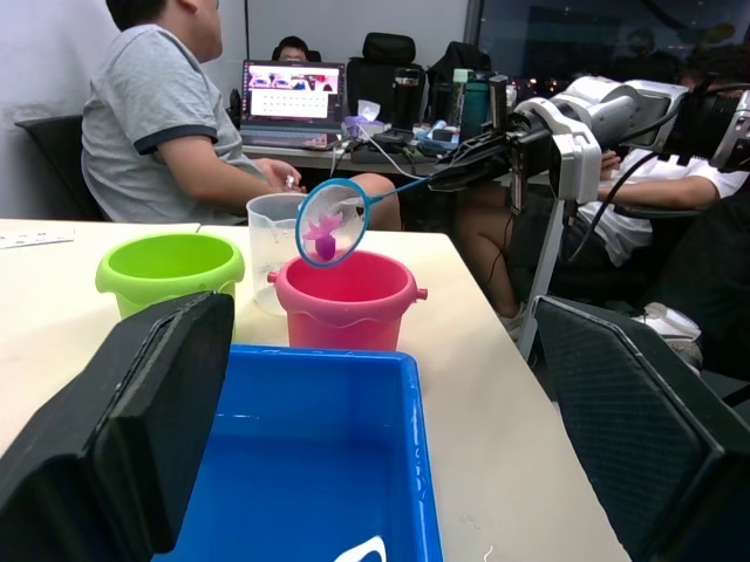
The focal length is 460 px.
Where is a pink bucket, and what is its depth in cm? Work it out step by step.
Position in the image: (349, 305)
Edge pixels: (279, 300), (416, 300)
Span in the image = 416 − 279 = 137 px
Physical span ≈ 10.9 cm
Depth = focal length × physical span ÷ span in the image = 460 × 10.9 ÷ 137 = 36.6 cm
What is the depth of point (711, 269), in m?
0.86
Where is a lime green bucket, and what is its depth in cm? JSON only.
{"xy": [142, 266], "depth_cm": 42.8}
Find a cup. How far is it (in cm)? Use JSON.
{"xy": [274, 245], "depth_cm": 46.8}
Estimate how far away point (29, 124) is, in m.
0.87
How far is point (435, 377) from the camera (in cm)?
43.4
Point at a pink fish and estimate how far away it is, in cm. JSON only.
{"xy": [319, 233], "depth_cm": 39.7}
